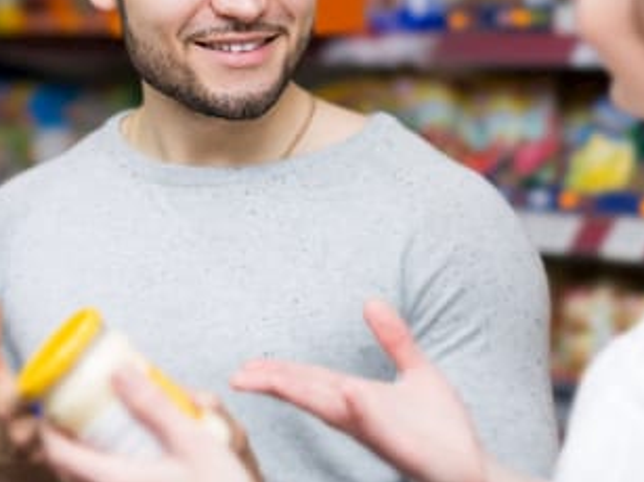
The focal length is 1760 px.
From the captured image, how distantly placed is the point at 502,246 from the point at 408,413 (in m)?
0.33

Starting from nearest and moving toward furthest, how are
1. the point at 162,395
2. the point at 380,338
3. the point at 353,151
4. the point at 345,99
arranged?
the point at 162,395
the point at 380,338
the point at 353,151
the point at 345,99

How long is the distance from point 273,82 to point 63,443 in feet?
2.20

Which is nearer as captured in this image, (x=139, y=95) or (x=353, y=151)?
(x=353, y=151)

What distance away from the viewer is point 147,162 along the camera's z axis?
78.0 inches

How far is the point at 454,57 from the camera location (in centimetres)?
353

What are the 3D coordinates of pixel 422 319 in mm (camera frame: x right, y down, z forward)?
(102, 80, 1805)

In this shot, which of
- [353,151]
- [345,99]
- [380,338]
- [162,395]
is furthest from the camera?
[345,99]

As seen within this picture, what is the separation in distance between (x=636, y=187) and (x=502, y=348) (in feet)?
5.61

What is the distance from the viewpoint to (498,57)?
346 cm

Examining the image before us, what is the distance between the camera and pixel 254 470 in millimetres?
1527

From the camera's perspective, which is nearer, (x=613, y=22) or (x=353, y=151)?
(x=613, y=22)

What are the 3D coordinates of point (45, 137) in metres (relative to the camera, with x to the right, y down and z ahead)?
(-0.74, -0.28, 4.66)

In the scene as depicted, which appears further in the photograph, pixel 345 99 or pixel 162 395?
pixel 345 99

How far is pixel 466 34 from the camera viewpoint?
355 centimetres

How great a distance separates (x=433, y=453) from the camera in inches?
61.0

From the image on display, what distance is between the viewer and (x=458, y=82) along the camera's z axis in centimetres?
381

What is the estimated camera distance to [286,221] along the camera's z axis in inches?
73.9

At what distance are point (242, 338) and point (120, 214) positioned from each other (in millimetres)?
227

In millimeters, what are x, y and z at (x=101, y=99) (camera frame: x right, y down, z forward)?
(-587, -378, 4665)

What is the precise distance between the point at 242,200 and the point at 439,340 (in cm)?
28

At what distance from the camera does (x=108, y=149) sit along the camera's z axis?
203 centimetres

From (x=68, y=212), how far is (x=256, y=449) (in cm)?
36
